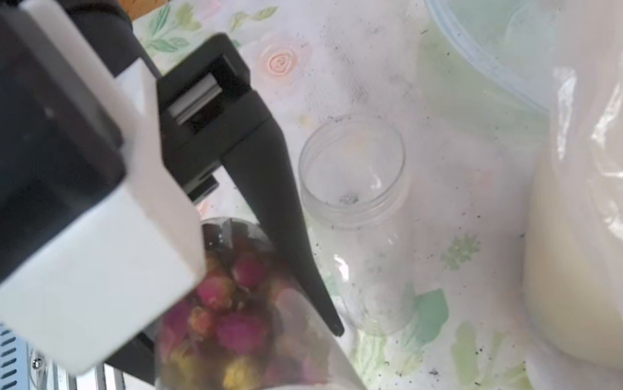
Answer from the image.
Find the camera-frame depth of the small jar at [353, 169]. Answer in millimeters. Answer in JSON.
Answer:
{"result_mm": 216}
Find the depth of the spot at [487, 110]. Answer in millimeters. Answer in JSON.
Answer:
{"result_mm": 427}
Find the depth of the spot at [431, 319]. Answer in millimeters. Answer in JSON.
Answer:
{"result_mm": 345}
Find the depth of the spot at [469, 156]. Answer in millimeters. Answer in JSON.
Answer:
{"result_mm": 409}
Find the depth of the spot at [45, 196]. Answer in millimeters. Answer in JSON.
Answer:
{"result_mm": 60}
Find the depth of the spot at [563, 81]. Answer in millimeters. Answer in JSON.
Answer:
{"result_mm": 167}
